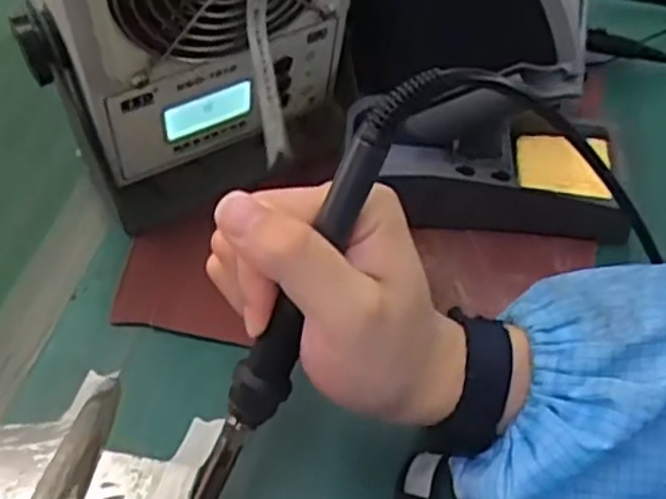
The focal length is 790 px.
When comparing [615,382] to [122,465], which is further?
[122,465]

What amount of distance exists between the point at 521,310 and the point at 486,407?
0.048m

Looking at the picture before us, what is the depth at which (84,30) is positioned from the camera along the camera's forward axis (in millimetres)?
369

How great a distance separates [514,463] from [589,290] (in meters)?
0.078

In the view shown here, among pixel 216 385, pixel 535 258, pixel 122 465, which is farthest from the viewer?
pixel 535 258

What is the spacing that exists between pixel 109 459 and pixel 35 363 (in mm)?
87

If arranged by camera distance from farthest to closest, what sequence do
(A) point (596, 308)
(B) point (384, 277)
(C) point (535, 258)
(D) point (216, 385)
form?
(C) point (535, 258) → (D) point (216, 385) → (A) point (596, 308) → (B) point (384, 277)

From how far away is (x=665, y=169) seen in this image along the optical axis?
0.480 metres

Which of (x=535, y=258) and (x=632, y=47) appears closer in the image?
(x=535, y=258)

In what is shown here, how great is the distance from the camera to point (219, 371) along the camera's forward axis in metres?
0.404

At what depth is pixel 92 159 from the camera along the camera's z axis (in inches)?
17.73

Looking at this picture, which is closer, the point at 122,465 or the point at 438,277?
the point at 122,465

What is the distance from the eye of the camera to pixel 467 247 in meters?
0.451

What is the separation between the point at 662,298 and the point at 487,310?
139 mm

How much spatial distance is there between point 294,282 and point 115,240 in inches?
9.02

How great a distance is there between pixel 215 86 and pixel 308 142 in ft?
0.260

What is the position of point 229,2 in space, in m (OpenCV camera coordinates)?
(-0.047, -0.114, 0.373)

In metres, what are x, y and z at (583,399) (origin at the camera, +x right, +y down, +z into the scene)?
(0.095, 0.057, 0.294)

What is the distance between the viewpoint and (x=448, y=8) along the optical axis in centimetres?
54.3

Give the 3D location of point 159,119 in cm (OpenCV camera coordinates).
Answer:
(-9.5, -7.2, 44.6)

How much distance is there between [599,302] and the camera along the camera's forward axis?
0.316 meters

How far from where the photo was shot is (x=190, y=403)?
403mm

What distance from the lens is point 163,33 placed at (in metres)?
0.375
